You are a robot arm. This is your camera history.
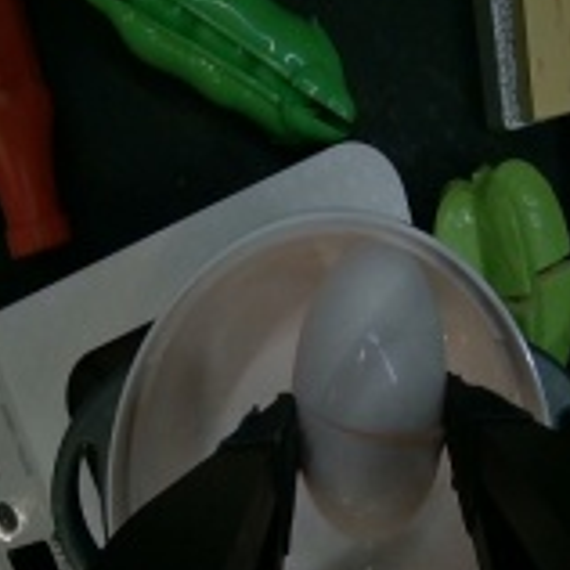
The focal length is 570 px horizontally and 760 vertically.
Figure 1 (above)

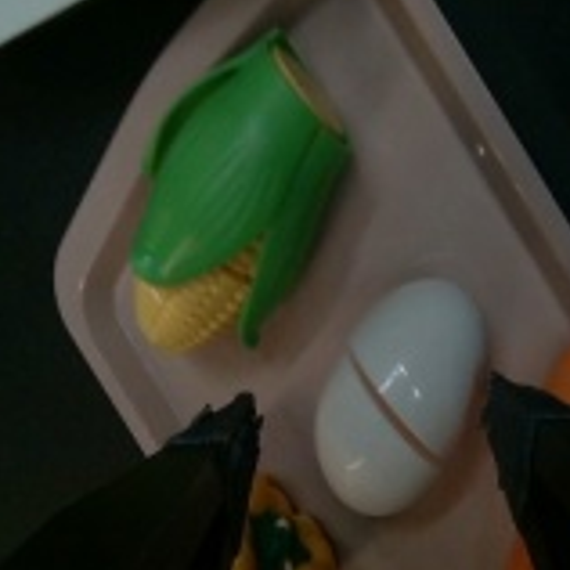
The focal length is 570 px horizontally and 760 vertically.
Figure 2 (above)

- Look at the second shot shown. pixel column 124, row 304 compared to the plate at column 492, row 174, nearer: the plate at column 492, row 174
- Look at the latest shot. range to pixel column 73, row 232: 21.4 centimeters
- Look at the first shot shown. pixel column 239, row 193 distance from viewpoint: 22.8 centimeters
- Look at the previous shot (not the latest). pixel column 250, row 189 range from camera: 22.8 centimeters
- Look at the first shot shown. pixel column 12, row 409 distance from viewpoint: 24.2 centimeters
